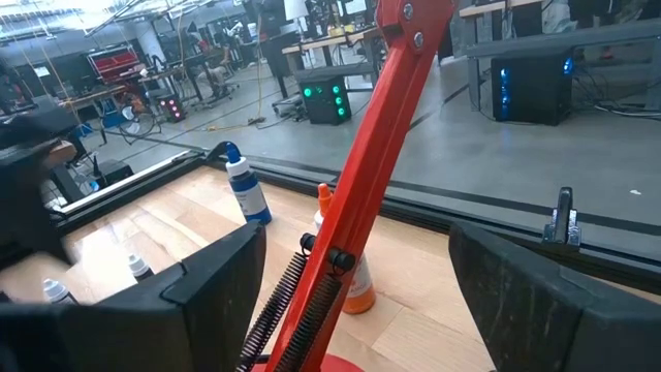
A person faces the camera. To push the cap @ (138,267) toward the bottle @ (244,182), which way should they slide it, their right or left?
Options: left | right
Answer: left
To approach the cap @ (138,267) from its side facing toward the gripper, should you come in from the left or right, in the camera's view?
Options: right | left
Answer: right
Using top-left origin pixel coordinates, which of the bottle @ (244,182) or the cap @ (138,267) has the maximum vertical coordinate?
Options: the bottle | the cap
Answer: the cap
